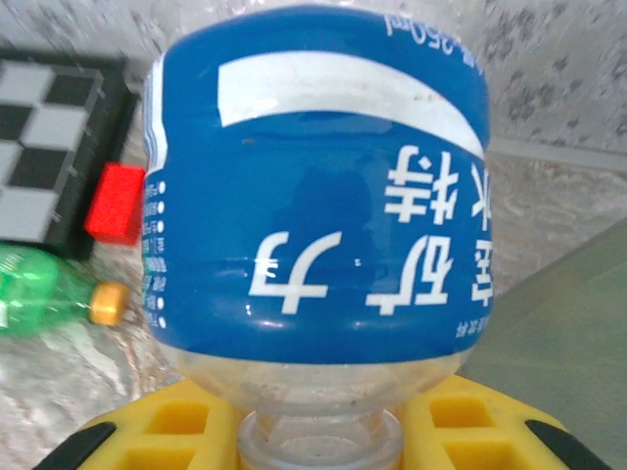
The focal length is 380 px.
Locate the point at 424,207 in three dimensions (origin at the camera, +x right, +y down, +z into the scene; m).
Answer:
(0.017, -0.004, 0.059)

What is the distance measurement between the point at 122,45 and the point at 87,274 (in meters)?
0.224

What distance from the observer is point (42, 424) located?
0.261m

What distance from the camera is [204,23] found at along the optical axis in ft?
1.103

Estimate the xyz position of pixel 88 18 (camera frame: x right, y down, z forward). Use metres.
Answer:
(-0.205, -0.197, 0.343)

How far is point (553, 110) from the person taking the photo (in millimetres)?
382

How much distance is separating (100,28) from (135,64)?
0.042m

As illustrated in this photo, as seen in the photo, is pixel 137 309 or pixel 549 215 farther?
pixel 549 215

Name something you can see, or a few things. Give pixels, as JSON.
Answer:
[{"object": "clear blue-labelled bottle", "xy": [313, 215]}]

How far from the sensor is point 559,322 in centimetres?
18.4

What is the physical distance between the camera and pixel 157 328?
0.065 m

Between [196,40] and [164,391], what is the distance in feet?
0.209

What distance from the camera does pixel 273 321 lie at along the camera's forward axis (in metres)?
0.054

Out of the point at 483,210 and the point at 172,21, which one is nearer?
the point at 483,210

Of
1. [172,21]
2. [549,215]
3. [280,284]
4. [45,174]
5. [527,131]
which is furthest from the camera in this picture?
[527,131]

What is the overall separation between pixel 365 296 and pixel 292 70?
3.5 centimetres

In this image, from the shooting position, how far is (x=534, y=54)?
1.077ft

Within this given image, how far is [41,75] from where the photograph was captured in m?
0.329
